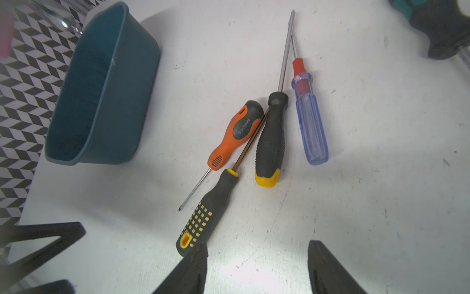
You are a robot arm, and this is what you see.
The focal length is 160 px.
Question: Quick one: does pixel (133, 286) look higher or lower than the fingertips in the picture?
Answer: Lower

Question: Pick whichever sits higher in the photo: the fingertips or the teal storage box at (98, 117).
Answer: The teal storage box at (98, 117)

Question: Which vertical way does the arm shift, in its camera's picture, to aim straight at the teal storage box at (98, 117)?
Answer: Up

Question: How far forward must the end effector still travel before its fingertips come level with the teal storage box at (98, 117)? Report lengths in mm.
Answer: 148 mm

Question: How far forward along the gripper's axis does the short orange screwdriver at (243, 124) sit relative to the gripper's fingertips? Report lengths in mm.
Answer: 100 mm

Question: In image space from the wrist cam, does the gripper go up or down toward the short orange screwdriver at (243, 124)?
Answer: Up

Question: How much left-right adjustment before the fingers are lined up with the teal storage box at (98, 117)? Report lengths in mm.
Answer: Left by 199 mm

